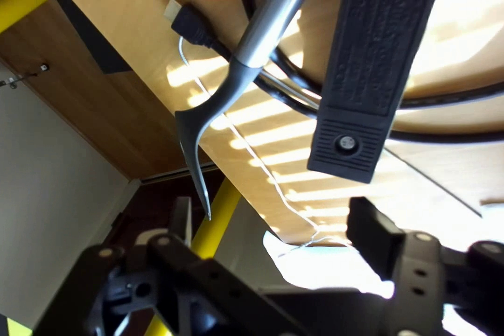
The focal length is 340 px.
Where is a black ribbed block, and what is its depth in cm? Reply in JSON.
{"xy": [367, 93], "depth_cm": 17.2}
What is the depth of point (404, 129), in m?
0.25
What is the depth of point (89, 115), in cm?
179.2
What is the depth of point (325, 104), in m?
0.18
